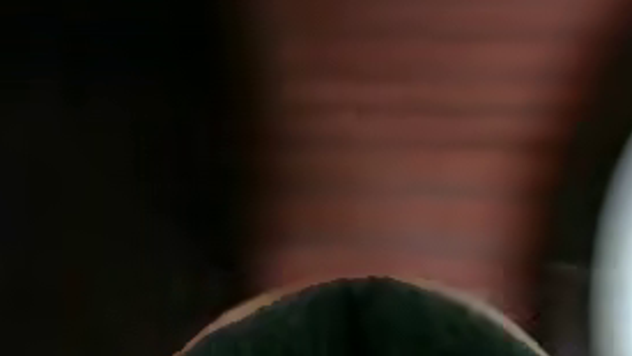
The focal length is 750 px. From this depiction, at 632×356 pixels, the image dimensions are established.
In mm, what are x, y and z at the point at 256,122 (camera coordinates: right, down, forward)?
(-17, -16, 220)

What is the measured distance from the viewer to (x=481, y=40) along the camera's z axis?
0.22m

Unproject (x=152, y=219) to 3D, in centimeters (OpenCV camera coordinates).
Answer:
(-4.6, 1.2, 21.7)

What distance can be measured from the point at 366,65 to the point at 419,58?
0.052 feet

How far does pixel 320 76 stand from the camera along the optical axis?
0.22 meters

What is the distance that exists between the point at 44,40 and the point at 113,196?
1.91 inches

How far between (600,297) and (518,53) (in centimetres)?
7.7

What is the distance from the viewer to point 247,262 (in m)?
0.22

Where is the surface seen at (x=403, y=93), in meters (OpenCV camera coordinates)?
(0.026, -0.025, 0.222)

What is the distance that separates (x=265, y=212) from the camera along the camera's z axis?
21.8 cm

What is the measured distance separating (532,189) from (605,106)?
3.4 cm

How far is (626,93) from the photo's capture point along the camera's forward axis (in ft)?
0.73

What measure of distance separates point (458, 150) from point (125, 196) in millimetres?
98

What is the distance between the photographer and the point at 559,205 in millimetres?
220

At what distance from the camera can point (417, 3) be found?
22.5 cm

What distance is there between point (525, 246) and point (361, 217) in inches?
1.95

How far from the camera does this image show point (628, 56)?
22.4 cm

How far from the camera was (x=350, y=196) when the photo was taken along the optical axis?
0.22m
